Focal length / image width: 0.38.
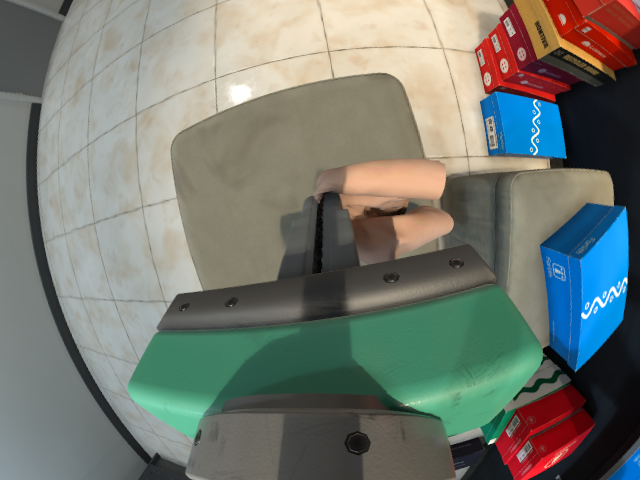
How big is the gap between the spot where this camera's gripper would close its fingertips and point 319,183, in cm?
2.2

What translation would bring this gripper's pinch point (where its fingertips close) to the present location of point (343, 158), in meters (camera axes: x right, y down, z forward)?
(0.030, -0.093, 0.155)

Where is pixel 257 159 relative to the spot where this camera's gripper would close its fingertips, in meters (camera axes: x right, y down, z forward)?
(-0.097, -0.097, 0.164)

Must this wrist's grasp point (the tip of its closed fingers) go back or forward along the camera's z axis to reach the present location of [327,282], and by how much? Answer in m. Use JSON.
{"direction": "back", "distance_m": 0.111}

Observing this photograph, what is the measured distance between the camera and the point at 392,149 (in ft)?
1.07

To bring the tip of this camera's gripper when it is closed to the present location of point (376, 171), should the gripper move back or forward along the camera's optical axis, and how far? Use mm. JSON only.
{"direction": "back", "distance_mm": 25}

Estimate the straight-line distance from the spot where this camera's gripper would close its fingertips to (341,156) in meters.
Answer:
0.18

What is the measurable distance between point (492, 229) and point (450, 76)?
0.57 m

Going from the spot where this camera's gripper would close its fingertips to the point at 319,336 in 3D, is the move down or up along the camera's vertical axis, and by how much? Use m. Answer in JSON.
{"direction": "down", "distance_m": 0.046}

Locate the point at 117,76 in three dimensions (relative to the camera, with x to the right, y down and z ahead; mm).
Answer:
(-954, -770, 691)

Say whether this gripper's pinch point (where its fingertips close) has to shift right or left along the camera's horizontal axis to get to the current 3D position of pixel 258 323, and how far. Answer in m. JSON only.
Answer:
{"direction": "left", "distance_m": 0.021}

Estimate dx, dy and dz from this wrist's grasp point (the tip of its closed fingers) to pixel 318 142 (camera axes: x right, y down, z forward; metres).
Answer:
(-0.006, -0.117, 0.152)

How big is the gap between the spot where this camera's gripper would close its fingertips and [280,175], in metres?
0.19

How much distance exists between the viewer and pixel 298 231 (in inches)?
5.18

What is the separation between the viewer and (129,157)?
763mm

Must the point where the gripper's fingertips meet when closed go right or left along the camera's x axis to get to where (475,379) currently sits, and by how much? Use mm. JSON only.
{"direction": "right", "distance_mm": 26}

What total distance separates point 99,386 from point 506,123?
288.4 cm

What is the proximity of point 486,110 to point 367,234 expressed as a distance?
0.78 m

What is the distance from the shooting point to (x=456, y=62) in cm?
59.7

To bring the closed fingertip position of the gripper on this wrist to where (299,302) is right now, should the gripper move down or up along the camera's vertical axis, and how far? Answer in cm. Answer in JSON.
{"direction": "down", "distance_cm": 4.1}
